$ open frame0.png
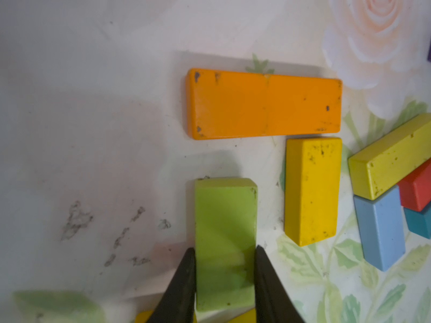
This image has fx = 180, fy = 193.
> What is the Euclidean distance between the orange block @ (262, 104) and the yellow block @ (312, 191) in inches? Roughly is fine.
2in
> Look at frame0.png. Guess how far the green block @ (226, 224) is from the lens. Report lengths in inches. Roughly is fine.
3in
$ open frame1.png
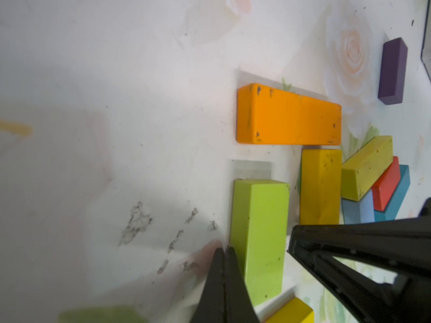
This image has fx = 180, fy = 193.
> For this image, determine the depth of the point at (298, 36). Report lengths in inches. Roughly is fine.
5in
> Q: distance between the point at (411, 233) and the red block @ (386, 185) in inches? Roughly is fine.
5in
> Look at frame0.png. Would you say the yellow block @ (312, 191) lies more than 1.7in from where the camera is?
yes
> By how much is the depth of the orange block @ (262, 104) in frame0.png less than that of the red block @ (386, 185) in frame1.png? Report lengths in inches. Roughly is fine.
4in
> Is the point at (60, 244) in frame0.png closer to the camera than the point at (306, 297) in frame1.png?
yes
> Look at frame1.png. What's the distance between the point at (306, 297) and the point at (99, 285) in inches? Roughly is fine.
6in
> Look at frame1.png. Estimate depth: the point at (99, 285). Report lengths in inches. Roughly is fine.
3in
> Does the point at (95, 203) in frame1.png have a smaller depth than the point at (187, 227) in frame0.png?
yes
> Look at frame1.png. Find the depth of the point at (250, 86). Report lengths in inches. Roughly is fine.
3in
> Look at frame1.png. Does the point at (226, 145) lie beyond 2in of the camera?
yes
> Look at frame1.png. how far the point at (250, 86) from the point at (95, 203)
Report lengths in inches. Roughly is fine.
3in
